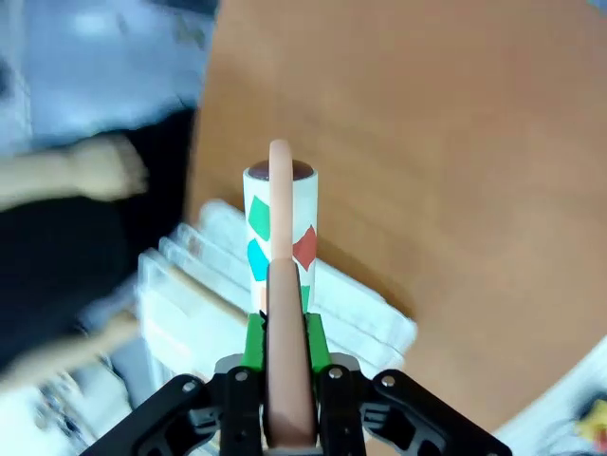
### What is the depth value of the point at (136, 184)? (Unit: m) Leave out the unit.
0.619

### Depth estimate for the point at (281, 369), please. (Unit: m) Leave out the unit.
0.108

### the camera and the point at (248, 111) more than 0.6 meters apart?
no

